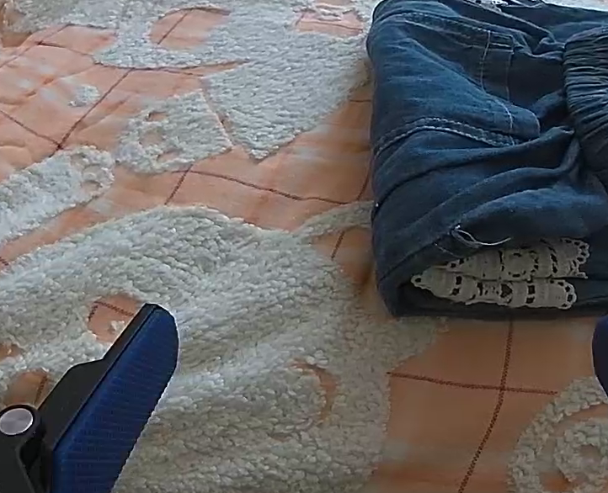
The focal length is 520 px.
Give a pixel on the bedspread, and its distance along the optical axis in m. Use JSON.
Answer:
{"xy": [189, 139], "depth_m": 0.251}

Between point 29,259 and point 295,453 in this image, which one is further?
point 29,259

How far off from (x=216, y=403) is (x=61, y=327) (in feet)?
0.224

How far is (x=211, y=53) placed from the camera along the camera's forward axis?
0.298m

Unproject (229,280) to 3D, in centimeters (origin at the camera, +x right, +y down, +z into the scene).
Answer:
(-3.0, 1.4, 20.4)

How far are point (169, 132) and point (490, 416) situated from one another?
0.197 m

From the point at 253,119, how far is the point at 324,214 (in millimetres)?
72

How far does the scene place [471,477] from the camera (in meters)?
0.168

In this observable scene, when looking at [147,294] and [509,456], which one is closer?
[509,456]

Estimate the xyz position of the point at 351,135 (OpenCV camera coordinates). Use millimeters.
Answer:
(24, -56, 256)

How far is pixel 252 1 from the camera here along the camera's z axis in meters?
0.337

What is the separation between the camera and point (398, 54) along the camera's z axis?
0.224 m

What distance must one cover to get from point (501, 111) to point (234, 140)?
0.419 ft

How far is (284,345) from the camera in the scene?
189 mm

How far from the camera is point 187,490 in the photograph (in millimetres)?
170

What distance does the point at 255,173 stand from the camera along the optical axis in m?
0.237

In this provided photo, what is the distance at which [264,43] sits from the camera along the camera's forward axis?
0.305 meters

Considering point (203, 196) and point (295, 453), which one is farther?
point (203, 196)
